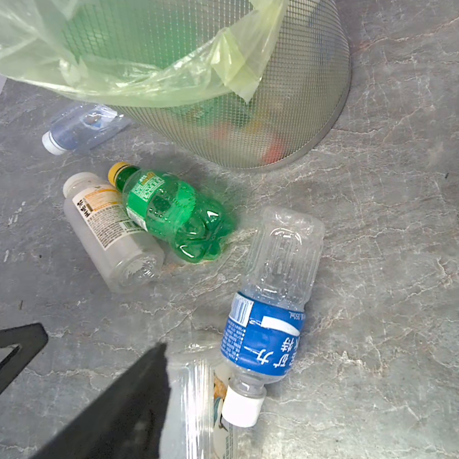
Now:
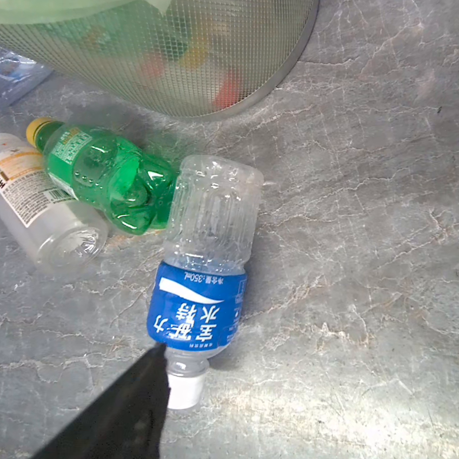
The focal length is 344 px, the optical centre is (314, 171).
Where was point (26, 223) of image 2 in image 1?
[104, 247]
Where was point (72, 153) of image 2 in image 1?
[148, 192]
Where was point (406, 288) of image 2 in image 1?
[416, 325]
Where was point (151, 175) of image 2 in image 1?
[210, 214]
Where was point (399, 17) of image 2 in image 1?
[415, 99]
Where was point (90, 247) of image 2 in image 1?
[148, 272]
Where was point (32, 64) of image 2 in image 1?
[113, 118]
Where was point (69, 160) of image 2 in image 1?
[145, 198]
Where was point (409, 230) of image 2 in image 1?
[419, 274]
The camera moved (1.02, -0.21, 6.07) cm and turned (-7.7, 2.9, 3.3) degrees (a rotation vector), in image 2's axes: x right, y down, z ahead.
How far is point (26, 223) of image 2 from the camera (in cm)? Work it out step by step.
Match in image 1: (104, 247)
Lens distortion: small, but non-square pixels can throw off triangulation
Depth ≈ 28.1 cm
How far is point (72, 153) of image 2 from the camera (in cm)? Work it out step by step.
Match in image 1: (148, 192)
Lens distortion: small
With the camera's turn undone = (148, 192) rotated by (7.7, -2.9, -3.3) degrees = (126, 156)
Disparity in x = 126 - 72 = 54 px
Pixels from centre = 126 - 314 = -188 px
Depth = (focal length × move right - pixels from centre × move ahead) / disparity = (344 × 1.02 - (-188) × 6.07) / 54 = (350.88 - (-1141.16)) / 54 = 1492.04 / 54 = 27.6 cm
